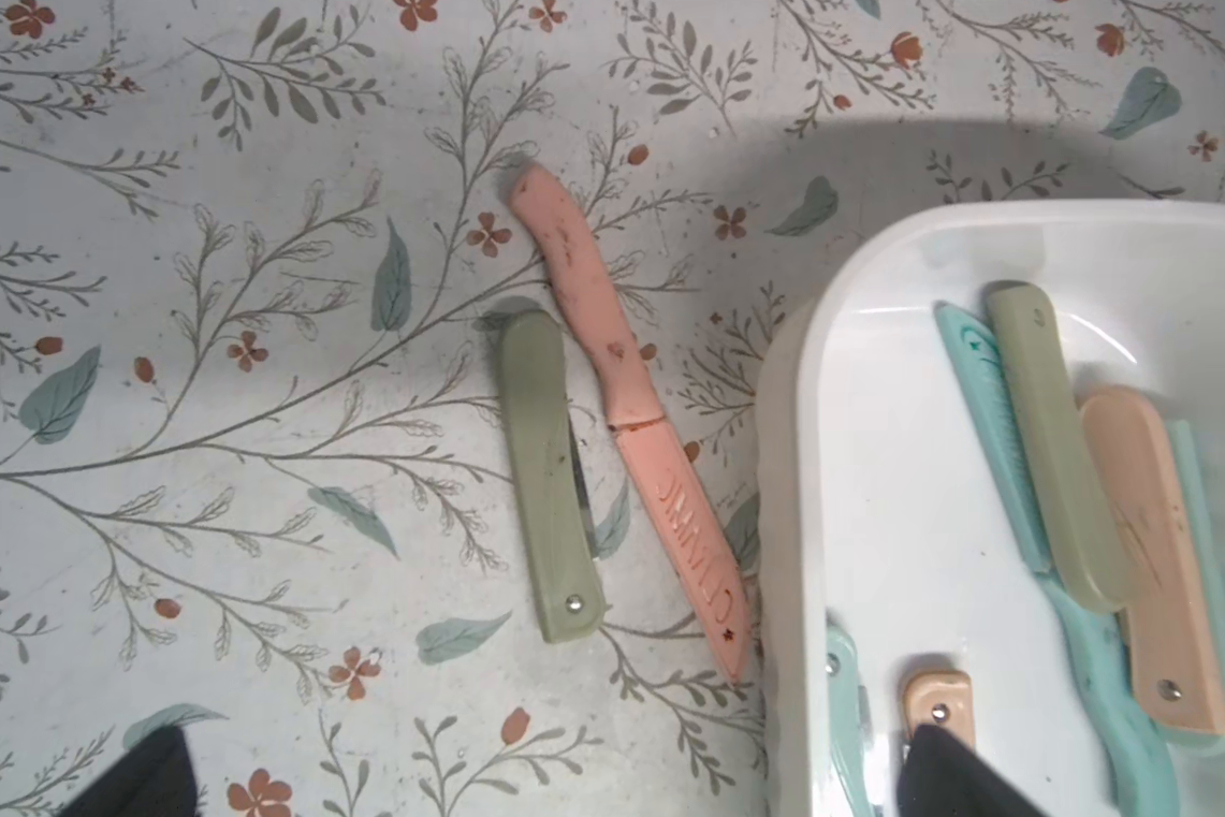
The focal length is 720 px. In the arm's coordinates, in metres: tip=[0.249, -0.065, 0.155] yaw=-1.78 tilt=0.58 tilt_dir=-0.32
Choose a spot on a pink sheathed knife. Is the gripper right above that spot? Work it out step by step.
Pink sheathed knife: pixel (676, 502)
Spot straight below the gripper: (511, 565)
Offset right in the picture ≈ 0.054 m
Offset up in the picture ≈ 0.020 m
Picture right, in the arm's axes = (cos(yaw), sin(yaw)) = (cos(-1.78), sin(-1.78)) = (-0.208, -0.978)
Picture up, in the arm's axes = (-sin(yaw), cos(yaw)) = (0.978, -0.208)
Move = offset right × picture right + offset up × picture up = 0.054 × (-0.208, -0.978) + 0.020 × (0.978, -0.208) = (0.008, -0.057) m
Target = tip + move = (0.249, -0.065) + (0.008, -0.057) = (0.257, -0.122) m
Length of the move = √(0.008² + (-0.057)²) = 0.058 m
Lined up (within 0.02 m)? 0.058 ≥ 0.02, so no
